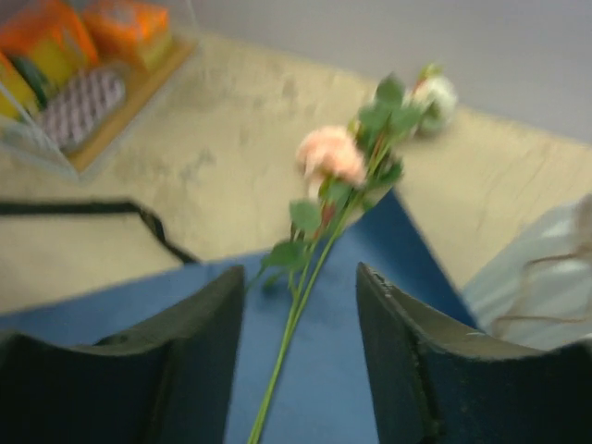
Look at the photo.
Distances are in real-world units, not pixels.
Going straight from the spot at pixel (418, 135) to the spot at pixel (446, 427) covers 19.6 in.
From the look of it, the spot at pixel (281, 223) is 17.5 in from the camera.
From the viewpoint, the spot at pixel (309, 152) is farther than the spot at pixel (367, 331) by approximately 12.8 in.
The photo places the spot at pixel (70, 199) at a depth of 17.9 in.
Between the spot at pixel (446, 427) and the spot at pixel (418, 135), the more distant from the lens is the spot at pixel (418, 135).
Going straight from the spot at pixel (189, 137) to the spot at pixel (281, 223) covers 7.5 in.
